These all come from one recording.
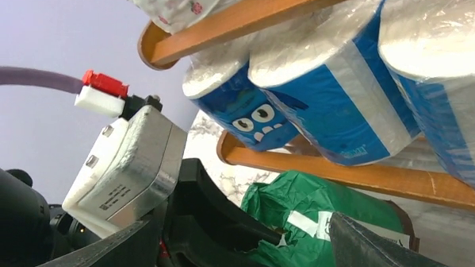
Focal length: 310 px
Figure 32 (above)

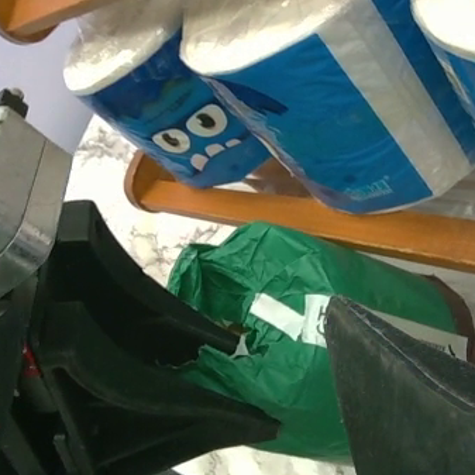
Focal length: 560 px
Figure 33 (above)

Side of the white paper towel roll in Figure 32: right.
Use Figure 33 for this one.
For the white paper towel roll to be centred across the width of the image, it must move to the left.
